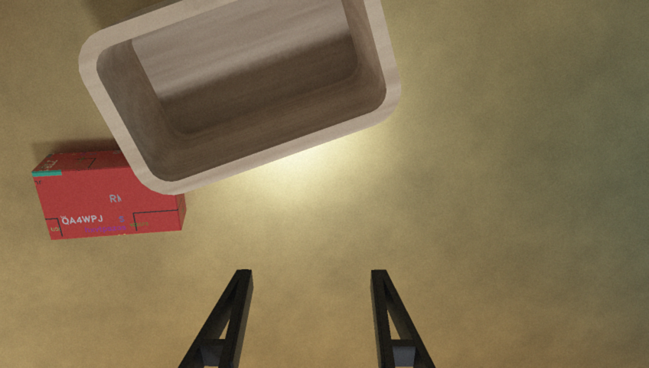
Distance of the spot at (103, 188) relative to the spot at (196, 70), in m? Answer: 0.09
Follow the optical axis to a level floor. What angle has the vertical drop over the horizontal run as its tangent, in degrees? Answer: 63
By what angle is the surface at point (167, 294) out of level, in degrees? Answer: 0
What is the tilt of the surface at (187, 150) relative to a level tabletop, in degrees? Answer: 90
